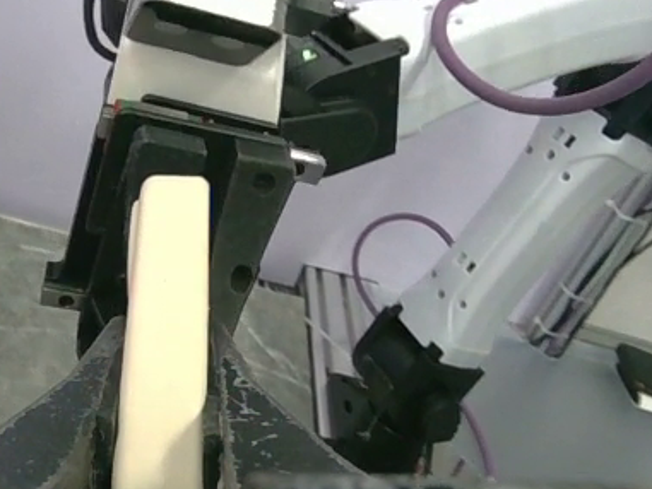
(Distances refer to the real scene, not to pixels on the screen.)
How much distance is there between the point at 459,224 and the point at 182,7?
0.700 metres

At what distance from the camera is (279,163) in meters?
0.240

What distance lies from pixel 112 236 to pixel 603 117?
13.54 inches

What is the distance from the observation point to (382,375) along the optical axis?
57.5cm

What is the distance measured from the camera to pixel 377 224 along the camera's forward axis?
862 millimetres

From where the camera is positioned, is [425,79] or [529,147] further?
[529,147]

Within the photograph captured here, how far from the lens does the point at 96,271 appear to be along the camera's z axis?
256 millimetres

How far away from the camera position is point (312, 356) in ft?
2.463

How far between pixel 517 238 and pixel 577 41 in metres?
0.150

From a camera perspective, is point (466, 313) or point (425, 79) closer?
point (425, 79)

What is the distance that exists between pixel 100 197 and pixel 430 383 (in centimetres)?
36.3

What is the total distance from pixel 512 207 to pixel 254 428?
0.457 m

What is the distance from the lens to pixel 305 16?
0.222 m

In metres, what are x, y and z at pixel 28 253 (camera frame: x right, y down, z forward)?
(-0.303, 0.009, 0.716)

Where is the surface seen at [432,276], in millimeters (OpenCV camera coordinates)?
(76, 23, 566)

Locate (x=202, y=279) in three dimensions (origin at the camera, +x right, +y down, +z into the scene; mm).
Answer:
(-19, 5, 112)

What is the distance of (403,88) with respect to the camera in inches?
14.57

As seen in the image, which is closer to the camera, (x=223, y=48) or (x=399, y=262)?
(x=223, y=48)

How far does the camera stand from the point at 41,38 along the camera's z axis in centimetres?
71.2

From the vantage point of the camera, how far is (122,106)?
8.98 inches

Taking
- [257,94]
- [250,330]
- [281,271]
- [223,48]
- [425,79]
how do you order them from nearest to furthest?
1. [223,48]
2. [257,94]
3. [425,79]
4. [250,330]
5. [281,271]

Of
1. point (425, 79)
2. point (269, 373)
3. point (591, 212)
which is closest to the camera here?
point (425, 79)

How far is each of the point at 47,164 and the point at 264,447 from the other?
77.0cm
